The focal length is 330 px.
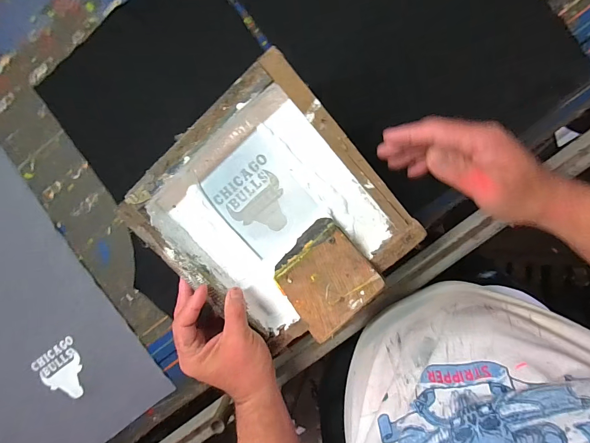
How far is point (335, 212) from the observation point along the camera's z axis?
1.320 feet

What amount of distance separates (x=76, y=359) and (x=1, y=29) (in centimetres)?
51.7

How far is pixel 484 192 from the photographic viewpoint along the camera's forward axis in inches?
11.22

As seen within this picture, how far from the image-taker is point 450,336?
1.104 feet

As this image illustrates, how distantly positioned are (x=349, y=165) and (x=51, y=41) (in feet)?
1.614

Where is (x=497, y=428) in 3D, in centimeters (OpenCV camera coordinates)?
(15.2, 15.6, 24.9)

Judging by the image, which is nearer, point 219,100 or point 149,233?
point 219,100

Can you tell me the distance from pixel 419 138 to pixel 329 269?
0.550ft

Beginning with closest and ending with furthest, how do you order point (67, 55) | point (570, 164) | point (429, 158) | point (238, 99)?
point (429, 158), point (238, 99), point (570, 164), point (67, 55)

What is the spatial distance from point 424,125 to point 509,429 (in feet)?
0.852

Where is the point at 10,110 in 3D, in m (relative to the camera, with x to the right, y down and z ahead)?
(-0.434, -0.170, 0.505)

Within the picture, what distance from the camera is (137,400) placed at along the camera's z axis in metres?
0.506

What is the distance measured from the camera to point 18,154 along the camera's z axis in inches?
20.01

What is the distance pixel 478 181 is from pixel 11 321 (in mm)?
706

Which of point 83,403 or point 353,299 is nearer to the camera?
point 353,299

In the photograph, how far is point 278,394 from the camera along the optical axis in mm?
399

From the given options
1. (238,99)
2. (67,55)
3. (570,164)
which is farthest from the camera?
(67,55)

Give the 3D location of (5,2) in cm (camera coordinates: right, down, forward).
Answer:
(-43.7, -33.1, 49.8)

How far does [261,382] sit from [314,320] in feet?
0.294

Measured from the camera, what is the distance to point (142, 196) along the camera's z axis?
36.1 centimetres

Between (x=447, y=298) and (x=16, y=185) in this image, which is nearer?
(x=447, y=298)

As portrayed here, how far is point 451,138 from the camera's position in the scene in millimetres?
305

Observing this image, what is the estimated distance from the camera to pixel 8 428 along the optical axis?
0.537m
